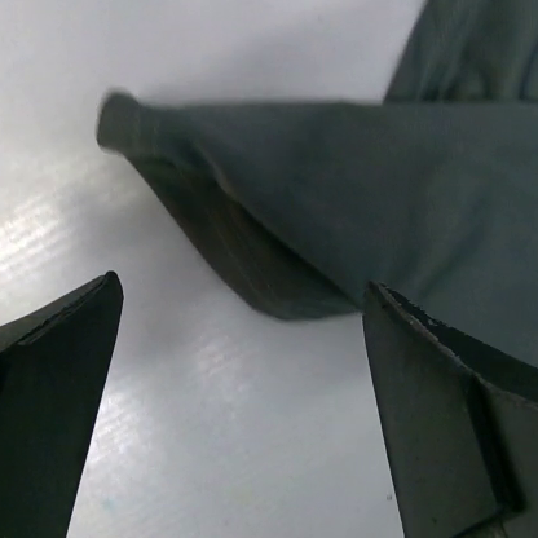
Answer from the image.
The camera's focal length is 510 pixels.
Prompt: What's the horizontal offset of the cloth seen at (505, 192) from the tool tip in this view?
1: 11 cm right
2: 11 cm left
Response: 1

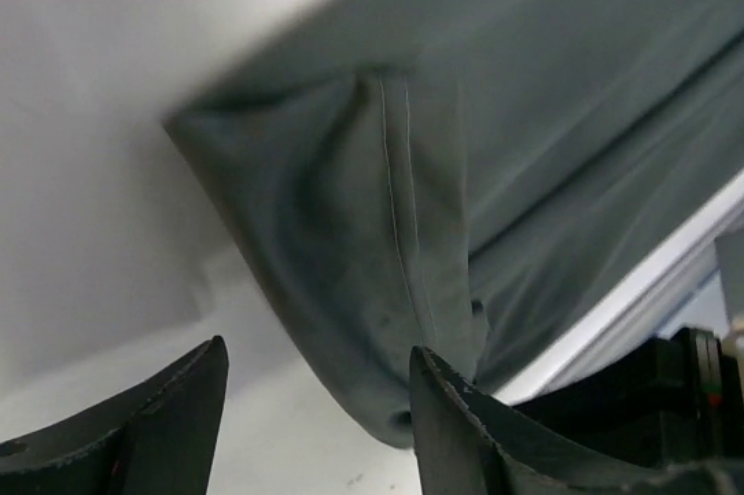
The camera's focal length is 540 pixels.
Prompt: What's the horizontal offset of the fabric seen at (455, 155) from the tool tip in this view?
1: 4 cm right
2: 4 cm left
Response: 1

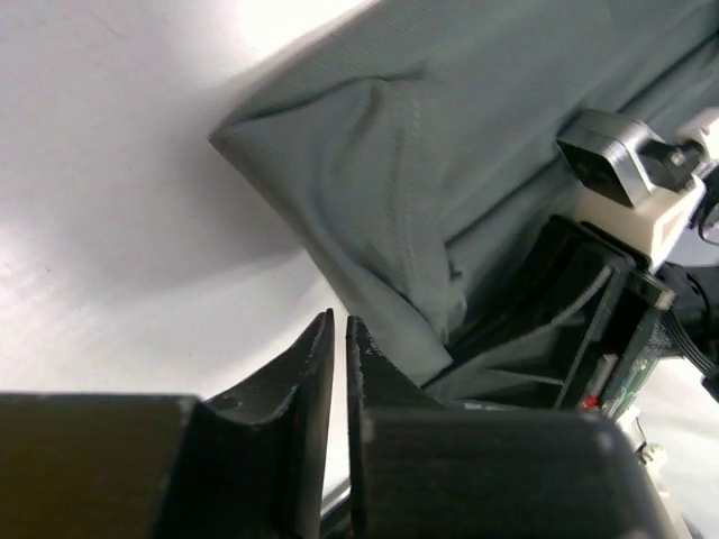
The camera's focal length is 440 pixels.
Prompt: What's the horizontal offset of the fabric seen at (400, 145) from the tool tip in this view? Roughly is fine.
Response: 2 cm right

